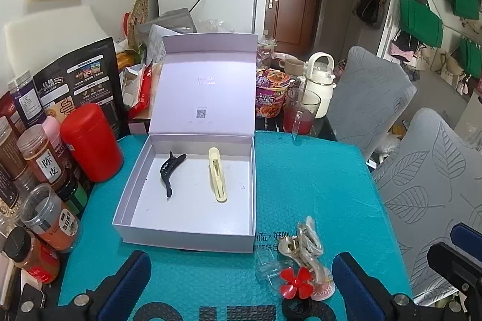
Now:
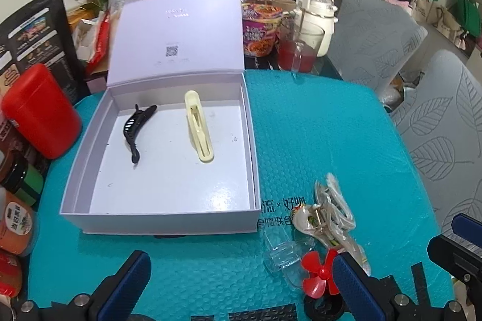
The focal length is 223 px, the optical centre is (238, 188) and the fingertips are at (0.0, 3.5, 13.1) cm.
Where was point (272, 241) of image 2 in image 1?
[262, 260]
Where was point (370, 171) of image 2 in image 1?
[345, 215]
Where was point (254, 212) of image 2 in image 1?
[251, 237]
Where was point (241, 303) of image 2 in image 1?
[236, 300]
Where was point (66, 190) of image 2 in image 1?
[118, 208]
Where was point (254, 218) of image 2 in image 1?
[251, 242]
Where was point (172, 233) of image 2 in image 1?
[192, 248]
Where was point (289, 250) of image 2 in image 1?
[274, 267]
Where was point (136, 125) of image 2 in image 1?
[170, 168]
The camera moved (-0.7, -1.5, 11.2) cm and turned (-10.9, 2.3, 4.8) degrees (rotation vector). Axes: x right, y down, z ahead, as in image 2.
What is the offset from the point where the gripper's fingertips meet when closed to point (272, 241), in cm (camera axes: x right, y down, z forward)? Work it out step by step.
Same point in image 1: (262, 260)
Lens distortion: too large to triangulate
Depth by eye ≈ 24.0 cm
Right of the camera ≈ 3.7 cm
Down from the camera ≈ 5.9 cm
From the fingertips = (right, down, depth) − fingertips = (3.7, 5.9, 24.0) − (0.0, 3.5, 13.1) = (3.7, 2.4, 10.9) cm
Between the fingers? no
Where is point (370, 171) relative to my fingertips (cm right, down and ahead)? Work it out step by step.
Same point in image 1: (345, 215)
Lens distortion: too large to triangulate
Depth by eye ≈ 28.9 cm
Right of the camera ≈ 19.6 cm
Down from the camera ≈ -2.6 cm
From the fingertips = (right, down, depth) − fingertips = (19.6, -2.6, 28.9) − (0.0, 3.5, 13.1) = (19.6, -6.1, 15.8) cm
Between the fingers? no
